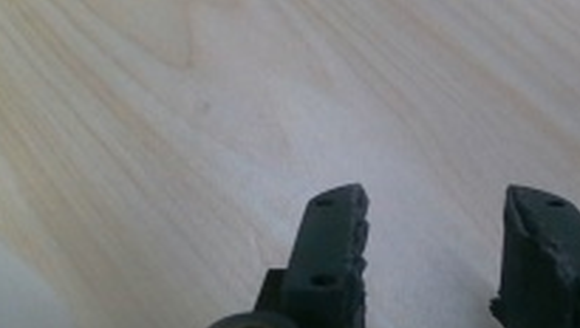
estimated depth of point 179,312 ... 12.7 cm
point 190,32 z distance from camera ... 17.0 cm
depth reading for point 29,145 ... 15.8 cm
depth of point 304,26 ... 16.5 cm
point 108,18 depth from viewpoint ... 17.8 cm
point 46,145 z-depth ... 15.7 cm
